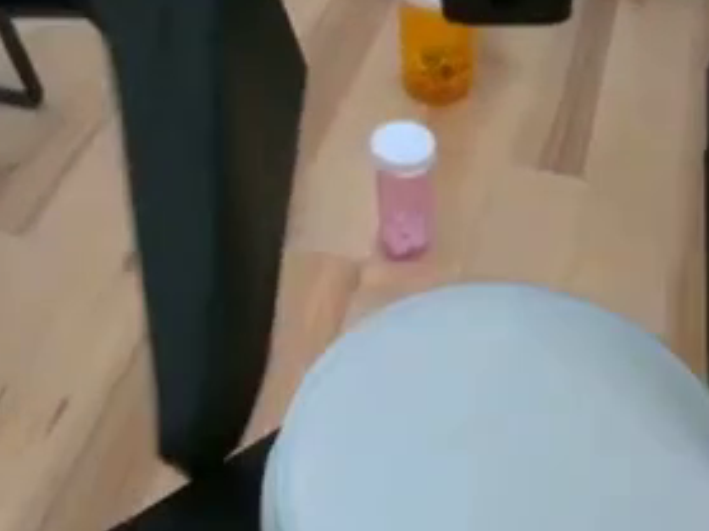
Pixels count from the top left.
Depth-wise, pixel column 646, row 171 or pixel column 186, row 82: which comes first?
Pixel column 186, row 82.
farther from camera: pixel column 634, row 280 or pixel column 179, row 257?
Pixel column 634, row 280.
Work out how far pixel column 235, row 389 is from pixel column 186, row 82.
3.2 cm.
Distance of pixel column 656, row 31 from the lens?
47.8 cm.
